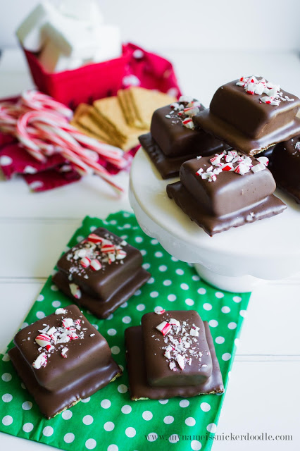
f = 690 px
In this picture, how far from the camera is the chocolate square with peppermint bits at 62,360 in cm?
Around 44.4cm
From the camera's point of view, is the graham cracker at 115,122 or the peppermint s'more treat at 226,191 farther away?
The graham cracker
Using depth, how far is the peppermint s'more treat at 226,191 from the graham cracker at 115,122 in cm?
Around 21.2cm
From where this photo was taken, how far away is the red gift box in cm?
Around 63.0cm
